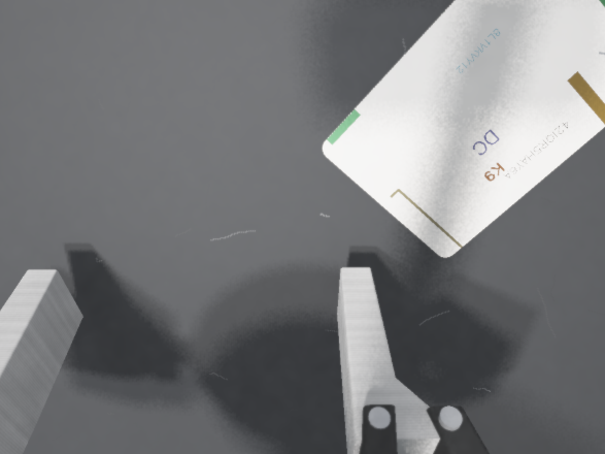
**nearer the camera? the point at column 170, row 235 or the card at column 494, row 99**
The card at column 494, row 99.

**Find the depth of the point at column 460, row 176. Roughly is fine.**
13 centimetres.

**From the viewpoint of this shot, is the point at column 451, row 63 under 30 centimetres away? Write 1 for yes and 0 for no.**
1

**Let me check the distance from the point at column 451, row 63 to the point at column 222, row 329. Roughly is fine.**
11 centimetres.

